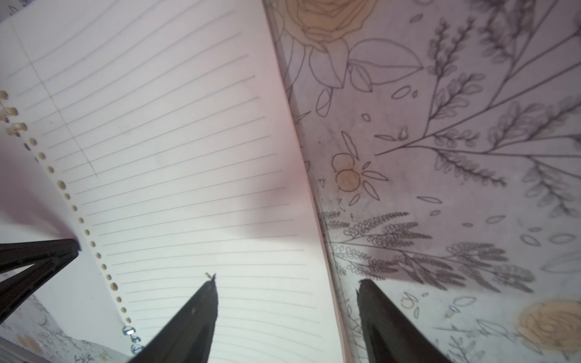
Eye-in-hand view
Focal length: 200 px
Depth to the spot at pixel (113, 308), please. [inches] -> about 7.7 in
What is the true 3D distance from the spot at pixel (113, 308) to the spot at pixel (100, 293)? [inches] -> about 0.7 in
Can you tell me whether the spot at pixel (411, 21) or the spot at pixel (100, 293) is closer to the camera? -> the spot at pixel (411, 21)
What distance separates the spot at pixel (225, 219) from the camera? [inches] -> about 4.7 in
What is the range offset of the spot at pixel (142, 239) behind the spot at pixel (201, 145)? [inches] -> about 1.6 in
camera to the spot at pixel (313, 331) distance pls
[inches] -> about 5.1 in
Estimate the real-world distance between the spot at pixel (313, 331) and the spot at pixel (142, 239). [inches] -> about 5.2 in
